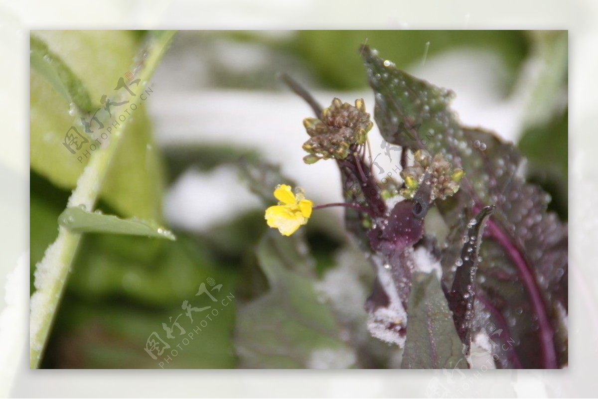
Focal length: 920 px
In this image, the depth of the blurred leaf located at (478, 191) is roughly 25.4 centimeters.
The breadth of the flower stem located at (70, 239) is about 0.6 centimeters.
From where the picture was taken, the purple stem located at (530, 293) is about 25.8 centimeters away.
